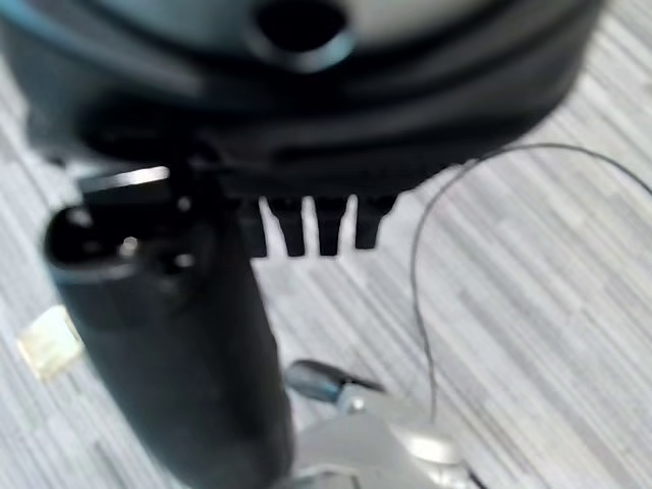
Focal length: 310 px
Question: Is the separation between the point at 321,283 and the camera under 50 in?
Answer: yes

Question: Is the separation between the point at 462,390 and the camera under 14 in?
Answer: no

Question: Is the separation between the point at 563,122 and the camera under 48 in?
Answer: yes

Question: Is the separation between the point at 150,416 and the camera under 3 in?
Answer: no

